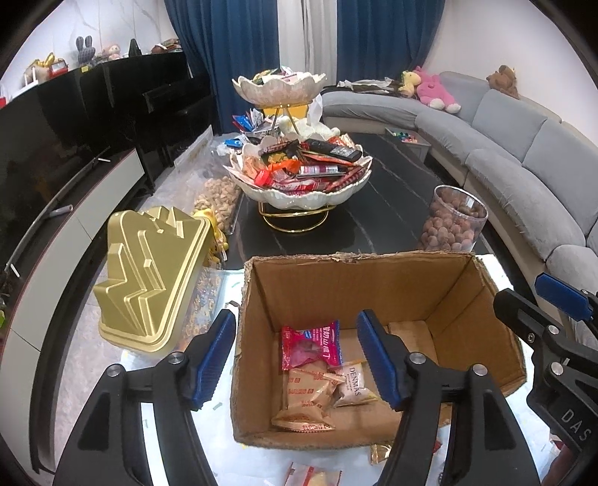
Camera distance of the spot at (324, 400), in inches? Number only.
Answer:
7.8
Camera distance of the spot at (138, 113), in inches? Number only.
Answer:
39.9
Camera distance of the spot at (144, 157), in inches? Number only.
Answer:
48.7
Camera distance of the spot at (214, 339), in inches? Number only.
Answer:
3.5
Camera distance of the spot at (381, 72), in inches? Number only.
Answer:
69.7
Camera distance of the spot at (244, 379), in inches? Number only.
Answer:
5.5
